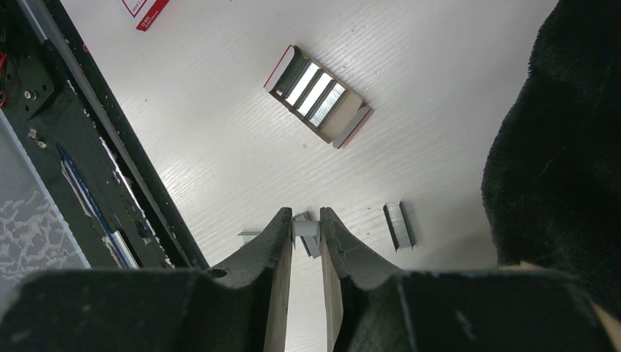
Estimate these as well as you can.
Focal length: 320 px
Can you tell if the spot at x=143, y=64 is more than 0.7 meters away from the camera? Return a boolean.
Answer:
False
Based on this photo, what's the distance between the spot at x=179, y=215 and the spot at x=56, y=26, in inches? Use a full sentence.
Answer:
The segment joining the spot at x=179, y=215 and the spot at x=56, y=26 has a length of 9.3 inches.
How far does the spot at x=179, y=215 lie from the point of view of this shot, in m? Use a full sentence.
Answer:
From the viewpoint of this photo, the spot at x=179, y=215 is 0.330 meters away.
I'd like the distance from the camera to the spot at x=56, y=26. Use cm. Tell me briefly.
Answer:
The depth of the spot at x=56, y=26 is 32.7 centimeters.
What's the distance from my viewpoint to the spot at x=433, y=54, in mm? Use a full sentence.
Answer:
The distance from the camera to the spot at x=433, y=54 is 210 millimeters.
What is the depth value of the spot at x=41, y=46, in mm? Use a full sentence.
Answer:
Looking through the camera, the spot at x=41, y=46 is about 331 millimeters away.
